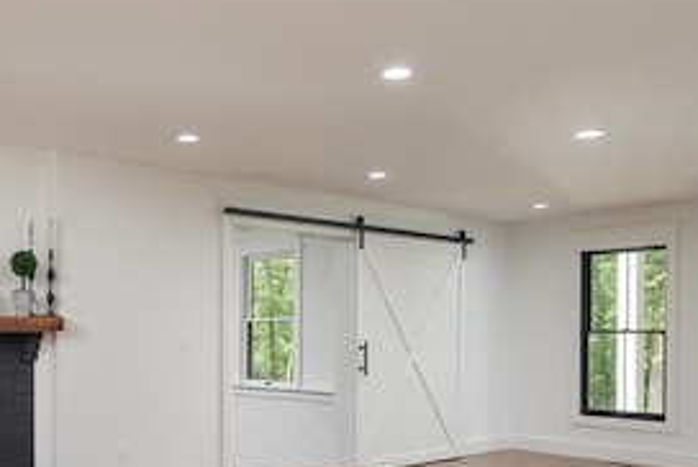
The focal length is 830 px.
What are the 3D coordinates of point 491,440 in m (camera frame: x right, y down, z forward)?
(1.54, 2.29, 9.20)

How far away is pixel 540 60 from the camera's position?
4.06 metres

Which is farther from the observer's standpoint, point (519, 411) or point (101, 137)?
point (519, 411)

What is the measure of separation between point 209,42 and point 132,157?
241cm

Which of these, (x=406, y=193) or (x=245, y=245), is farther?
(x=245, y=245)

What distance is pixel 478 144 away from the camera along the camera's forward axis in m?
5.76

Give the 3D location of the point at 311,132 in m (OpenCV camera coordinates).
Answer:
(-0.25, -0.61, 5.27)

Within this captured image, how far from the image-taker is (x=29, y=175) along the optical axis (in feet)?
18.1

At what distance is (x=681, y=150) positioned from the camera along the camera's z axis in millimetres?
6078

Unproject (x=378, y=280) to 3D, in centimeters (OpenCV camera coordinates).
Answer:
(25, 46, 792)

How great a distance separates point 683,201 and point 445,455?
10.8 ft

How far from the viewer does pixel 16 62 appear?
382cm

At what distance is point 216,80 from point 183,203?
2.30 m

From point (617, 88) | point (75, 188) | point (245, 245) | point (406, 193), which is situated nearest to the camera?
point (617, 88)

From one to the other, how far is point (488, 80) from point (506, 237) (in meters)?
5.44

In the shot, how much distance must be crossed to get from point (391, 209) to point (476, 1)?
486 cm

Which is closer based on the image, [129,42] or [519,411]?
[129,42]

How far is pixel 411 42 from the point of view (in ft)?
12.3

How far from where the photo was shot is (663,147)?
236 inches

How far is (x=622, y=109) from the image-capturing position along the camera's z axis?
16.3ft

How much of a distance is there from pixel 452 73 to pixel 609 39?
0.71 metres

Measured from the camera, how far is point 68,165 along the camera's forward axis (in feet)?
18.6

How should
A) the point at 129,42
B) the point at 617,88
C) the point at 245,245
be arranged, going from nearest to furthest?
1. the point at 129,42
2. the point at 617,88
3. the point at 245,245
